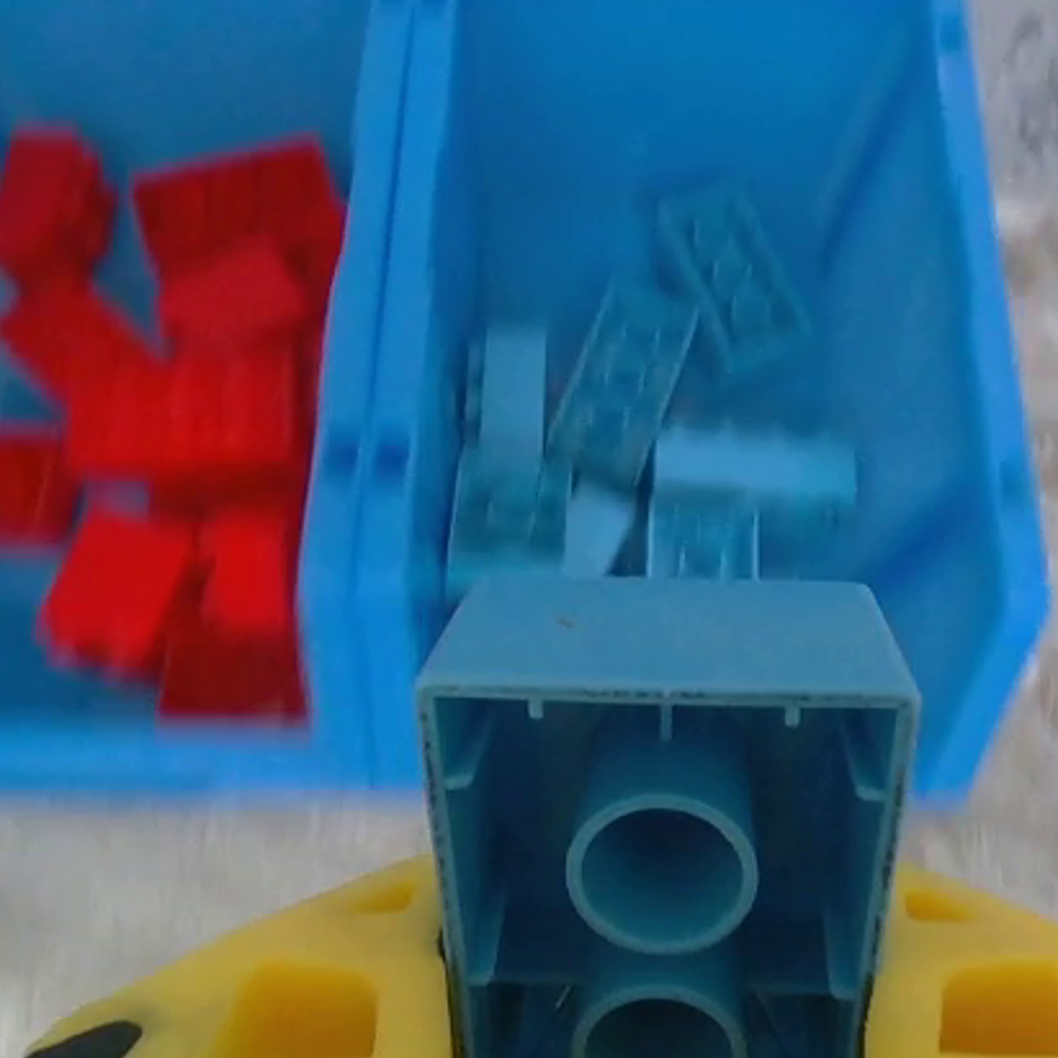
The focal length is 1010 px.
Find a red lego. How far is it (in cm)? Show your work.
Position in the image: (6, 492)
Opposite edges: (3, 428), (3, 544)
Apparent size = 544 - 428 = 116 px
True size ≈ 3.5 cm
Depth = focal length * true size / apparent size = 1010 * 3.5 / 116 = 30.5 cm
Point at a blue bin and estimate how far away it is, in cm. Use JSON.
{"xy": [603, 68], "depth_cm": 31.8}
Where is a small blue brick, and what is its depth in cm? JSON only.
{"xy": [716, 248], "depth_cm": 35.2}
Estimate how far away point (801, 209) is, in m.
0.369
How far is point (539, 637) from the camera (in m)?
0.065
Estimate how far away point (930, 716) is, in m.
0.259
